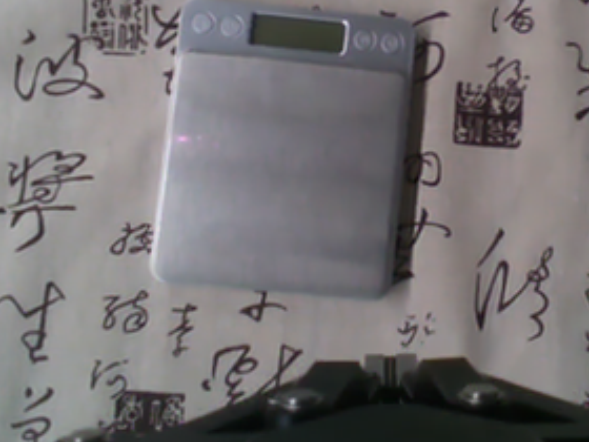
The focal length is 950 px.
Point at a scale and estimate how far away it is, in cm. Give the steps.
Position in the image: (291, 76)
Edge pixels: (270, 289), (299, 10)
Size in pixels = √((299 - 270)² + (289 - 10)²) = 281 px
Real size ≈ 12.4 cm
Depth = focal length · real size / size in pixels = 950 · 12.4 / 281 = 41.9 cm
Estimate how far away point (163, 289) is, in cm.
42.0
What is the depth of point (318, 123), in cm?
41.8
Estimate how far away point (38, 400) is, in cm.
41.4
